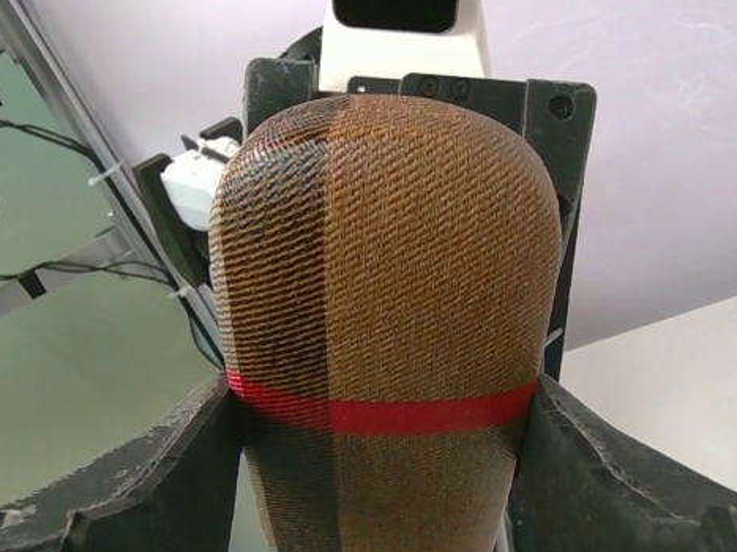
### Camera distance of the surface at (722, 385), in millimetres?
604 mm.

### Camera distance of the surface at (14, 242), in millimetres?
782 mm.

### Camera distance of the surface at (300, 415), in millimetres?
122 mm.

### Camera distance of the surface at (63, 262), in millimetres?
765 mm.

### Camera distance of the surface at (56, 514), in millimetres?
76 mm.

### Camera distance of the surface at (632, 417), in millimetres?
619 mm.

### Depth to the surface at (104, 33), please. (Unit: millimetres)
707 mm.

